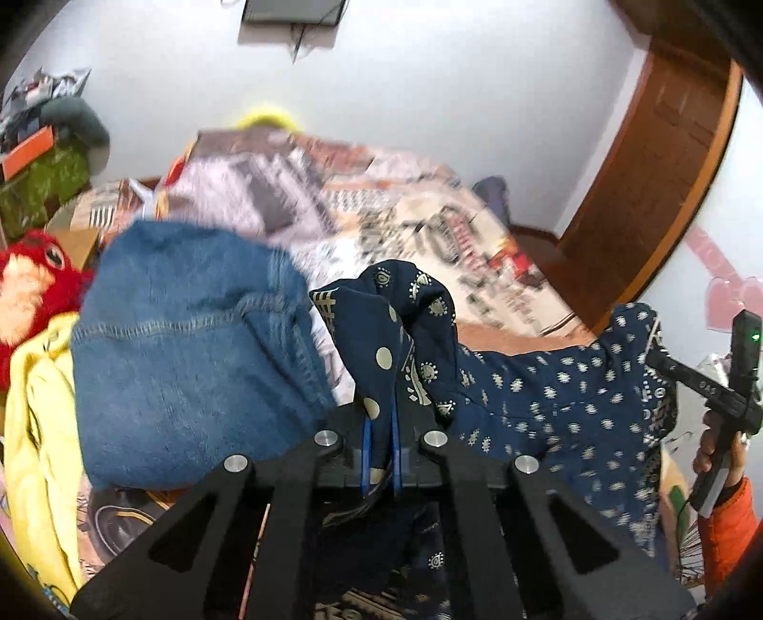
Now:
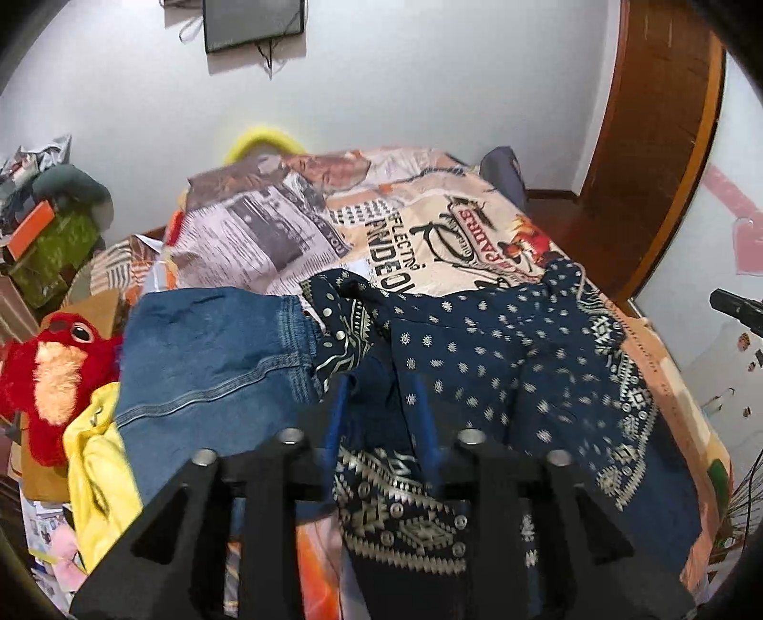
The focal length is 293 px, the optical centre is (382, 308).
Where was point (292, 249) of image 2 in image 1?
[284, 218]
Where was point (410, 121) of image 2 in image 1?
[414, 134]
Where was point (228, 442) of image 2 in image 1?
[191, 378]
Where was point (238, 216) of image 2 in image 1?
[240, 174]
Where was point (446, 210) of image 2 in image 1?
[439, 213]
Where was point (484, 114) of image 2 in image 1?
[486, 142]
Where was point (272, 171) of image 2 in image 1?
[280, 143]
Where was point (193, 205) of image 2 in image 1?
[198, 155]
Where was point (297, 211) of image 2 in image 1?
[296, 184]
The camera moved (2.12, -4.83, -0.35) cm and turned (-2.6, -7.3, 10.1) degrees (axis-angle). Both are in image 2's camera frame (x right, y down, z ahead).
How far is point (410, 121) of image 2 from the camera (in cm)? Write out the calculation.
Match in image 1: (414, 134)
Lens distortion: too large to triangulate
Depth by eye ≈ 120.2 cm
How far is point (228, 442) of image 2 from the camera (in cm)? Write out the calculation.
Match in image 1: (191, 378)
Lens distortion: too large to triangulate
Depth by eye ≈ 21.2 cm
